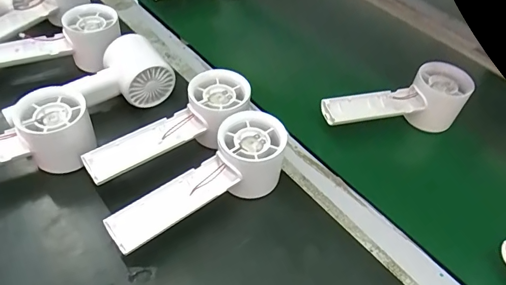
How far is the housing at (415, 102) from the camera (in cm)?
43.1
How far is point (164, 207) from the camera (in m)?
0.31
